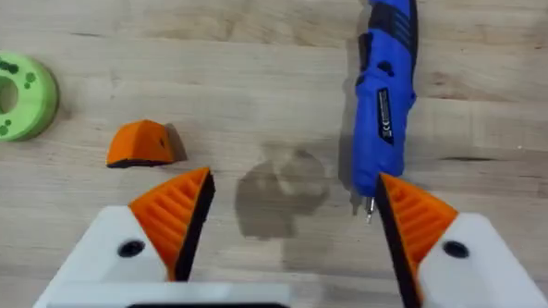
Q1. In terms of distance to the camera, which is greater: the screwdriver at column 384, row 87 or point column 29, row 298?
A1. Point column 29, row 298

Q2. What's the distance to point column 49, row 248 from the camera position? Report lengths in mm.
A2. Approx. 352 mm

Q3. What's the camera's distance to point column 482, row 198? Report lengths in mm.
A3. Approx. 327 mm

Q4. please estimate depth for point column 328, row 109
Report lengths in mm.
A4. Approx. 339 mm

Q5. How far off is the screwdriver at column 384, row 87 from point column 118, row 171? Report lengths in mm.
A5. Approx. 273 mm

Q6. i need the depth for point column 359, row 291
Report lengths in mm.
A6. Approx. 332 mm

Q7. In three-dimensional space, how far apart are point column 359, row 291 and point column 356, row 238? Report lengths in mm.
A7. Approx. 53 mm

Q8. Estimate the distance between the camera and point column 356, row 238. Report lengths in mm.
A8. Approx. 334 mm

